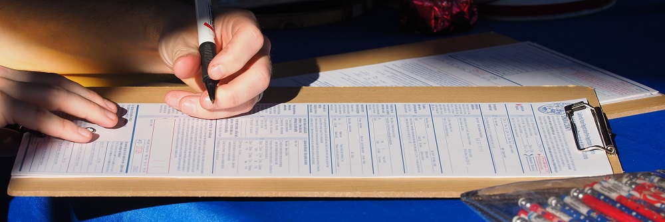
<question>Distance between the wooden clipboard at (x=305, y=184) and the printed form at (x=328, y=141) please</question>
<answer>Straight line: 5.0 cm.</answer>
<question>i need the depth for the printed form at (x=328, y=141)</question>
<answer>It's roughly 62.4 cm from the lens.</answer>
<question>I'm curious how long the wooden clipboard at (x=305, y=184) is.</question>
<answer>35.7 cm or so.</answer>
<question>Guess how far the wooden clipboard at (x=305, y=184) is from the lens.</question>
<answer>It's 58.3 cm away.</answer>
